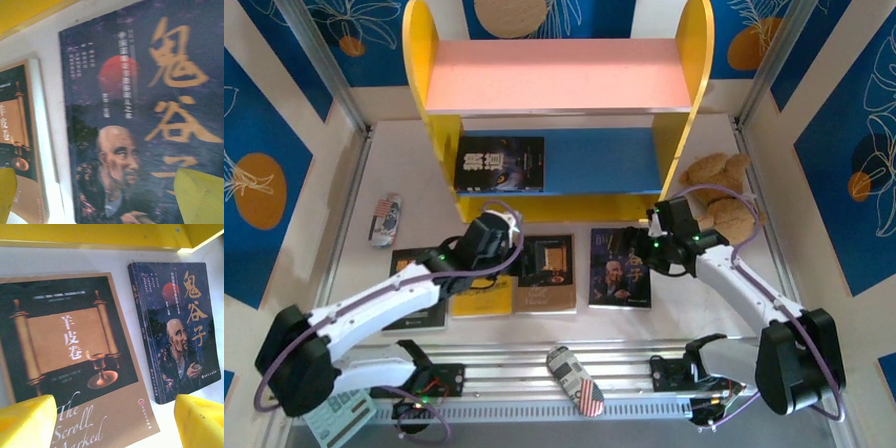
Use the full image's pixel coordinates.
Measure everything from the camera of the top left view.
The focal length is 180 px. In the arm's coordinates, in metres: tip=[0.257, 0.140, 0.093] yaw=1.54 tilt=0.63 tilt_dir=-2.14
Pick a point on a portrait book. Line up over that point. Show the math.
Portrait book: pixel (150, 116)
Spot straight below the gripper: (137, 143)
Offset right in the picture ~ 0.009 m
Offset up in the picture ~ 0.023 m
Picture right, in the arm's axes = (cos(yaw), sin(yaw)) = (cos(1.54), sin(1.54)) = (0.031, 1.000)
Picture up, in the arm's axes = (-sin(yaw), cos(yaw)) = (-1.000, 0.031)
Move = offset right * picture right + offset up * picture up = 0.009 * (0.031, 1.000) + 0.023 * (-1.000, 0.031) = (-0.023, 0.010) m
Goal = tip + move = (0.257, 0.140) + (-0.023, 0.010) = (0.234, 0.150) m
Length of the move = sqrt((-0.023)**2 + 0.010**2) = 0.025 m
Lined up to begin with (within 0.02 m)? 0.025 >= 0.02, so no
